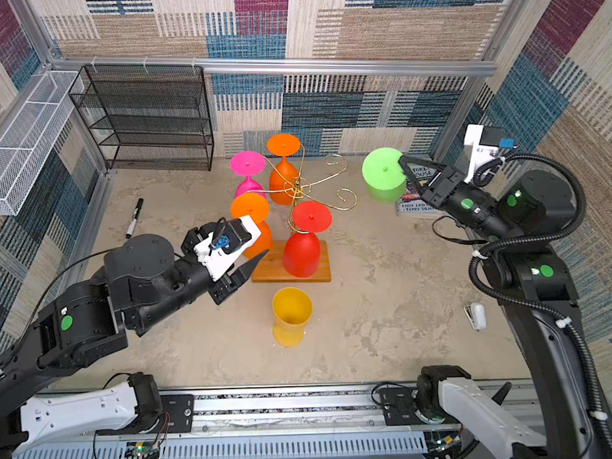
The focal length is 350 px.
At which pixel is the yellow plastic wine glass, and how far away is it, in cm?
(292, 307), 79.3 cm
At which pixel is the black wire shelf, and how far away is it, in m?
(138, 117), 1.129 m
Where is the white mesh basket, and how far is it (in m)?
(14, 163), 0.752 m
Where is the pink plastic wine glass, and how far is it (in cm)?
(248, 164), 75.4 cm
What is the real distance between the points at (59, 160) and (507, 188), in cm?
124.9
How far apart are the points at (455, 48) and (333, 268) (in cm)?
69.9
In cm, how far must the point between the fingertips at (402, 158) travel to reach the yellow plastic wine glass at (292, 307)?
41.1
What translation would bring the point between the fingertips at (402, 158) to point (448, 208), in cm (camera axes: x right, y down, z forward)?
4.6, 8.2, -5.9
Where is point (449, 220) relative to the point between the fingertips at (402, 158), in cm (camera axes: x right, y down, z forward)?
5.6, 10.1, -4.5
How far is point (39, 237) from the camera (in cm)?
90.8
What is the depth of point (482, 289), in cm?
45.9
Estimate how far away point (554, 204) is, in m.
0.420
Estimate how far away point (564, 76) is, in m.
0.744
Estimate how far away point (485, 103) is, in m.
1.012
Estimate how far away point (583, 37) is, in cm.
70.0
